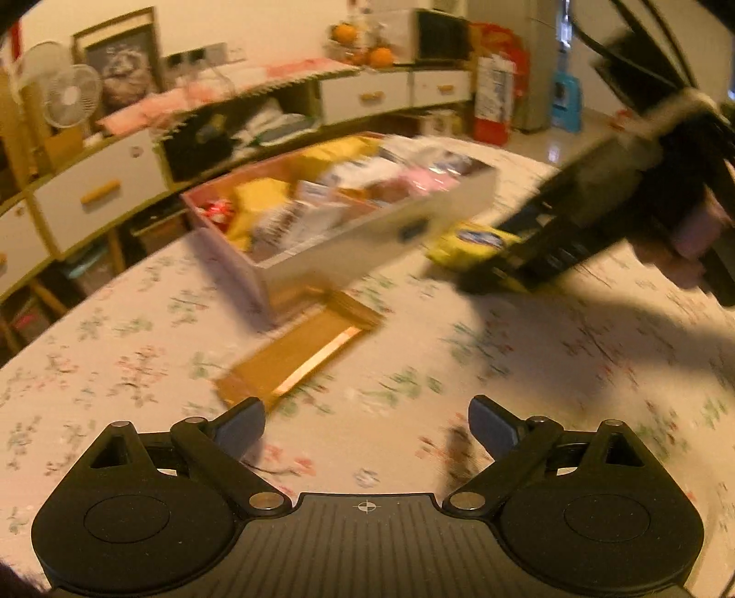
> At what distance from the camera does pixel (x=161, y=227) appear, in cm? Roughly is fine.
87 centimeters
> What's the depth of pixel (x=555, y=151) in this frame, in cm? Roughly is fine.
155 centimeters
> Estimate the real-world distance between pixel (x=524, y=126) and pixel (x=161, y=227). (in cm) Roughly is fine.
198 centimeters
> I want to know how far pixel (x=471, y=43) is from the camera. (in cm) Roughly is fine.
128 centimeters
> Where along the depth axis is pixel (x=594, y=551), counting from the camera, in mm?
39 millimeters
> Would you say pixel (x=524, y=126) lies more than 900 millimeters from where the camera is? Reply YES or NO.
YES
